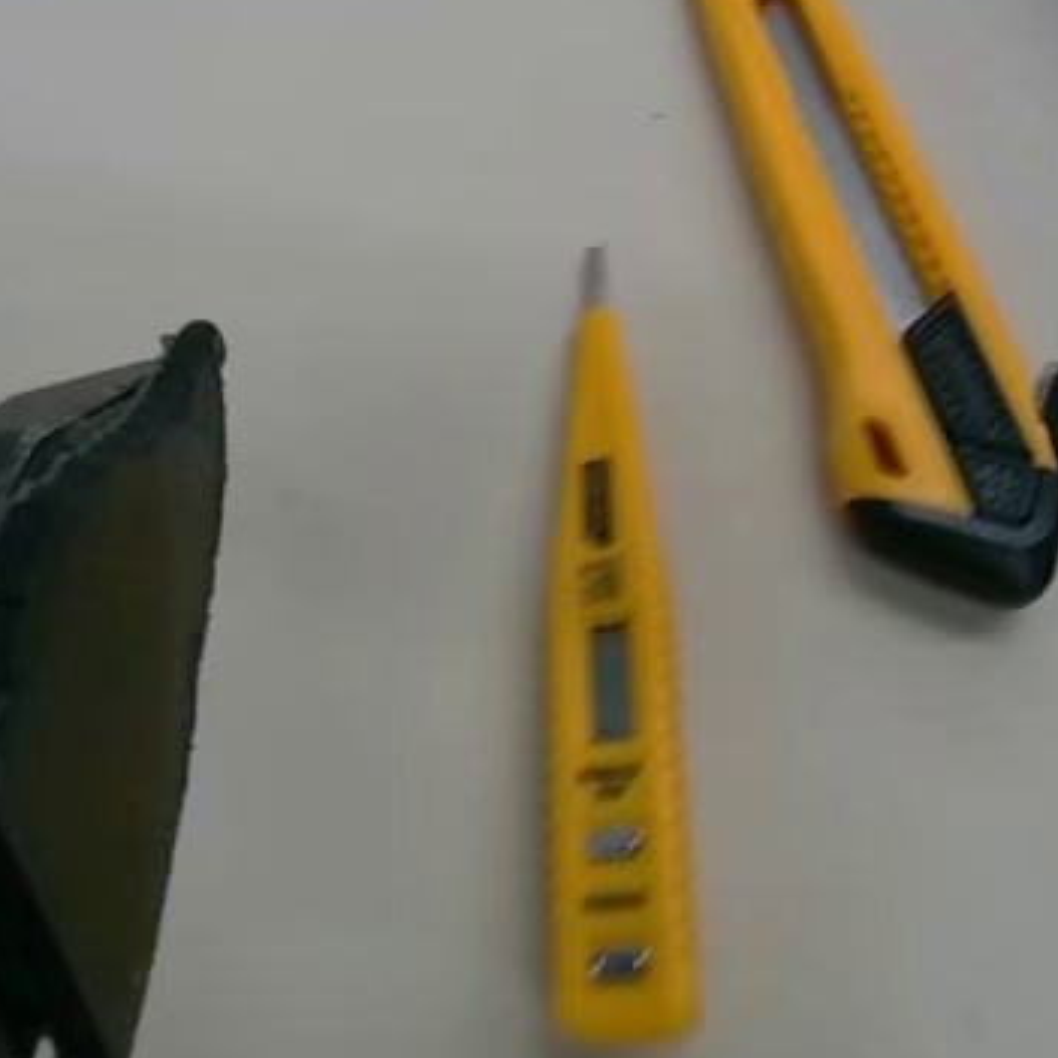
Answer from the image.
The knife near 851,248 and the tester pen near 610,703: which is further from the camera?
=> knife
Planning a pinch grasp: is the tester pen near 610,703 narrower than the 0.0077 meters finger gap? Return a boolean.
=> False
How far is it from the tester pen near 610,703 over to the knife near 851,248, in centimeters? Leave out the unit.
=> 9.6
